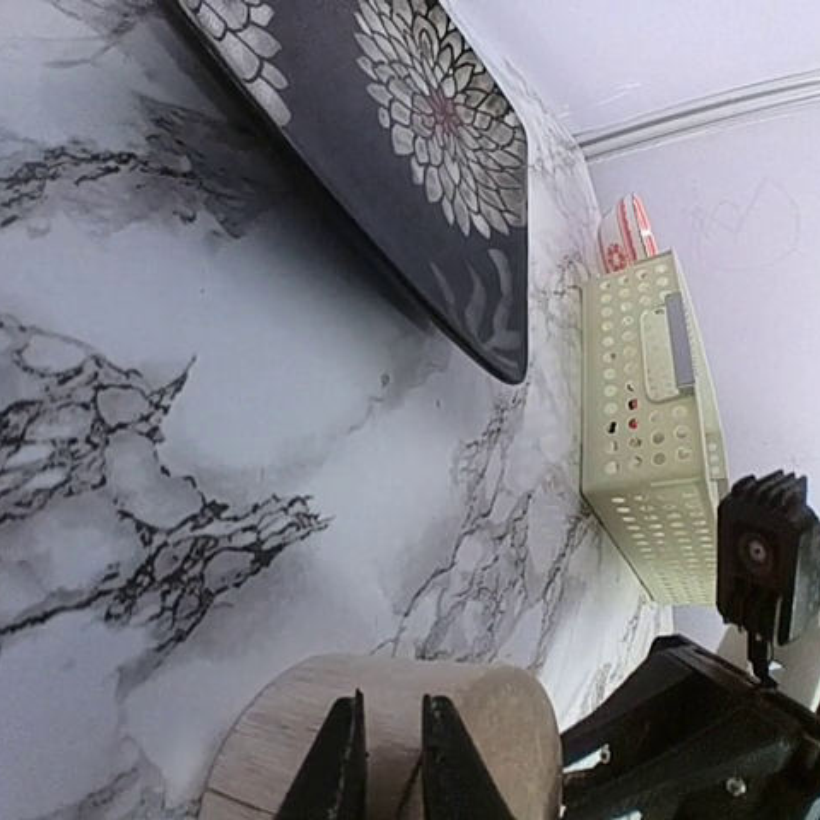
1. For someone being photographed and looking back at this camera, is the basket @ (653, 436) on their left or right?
left
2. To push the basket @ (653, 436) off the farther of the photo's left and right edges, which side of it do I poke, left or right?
right
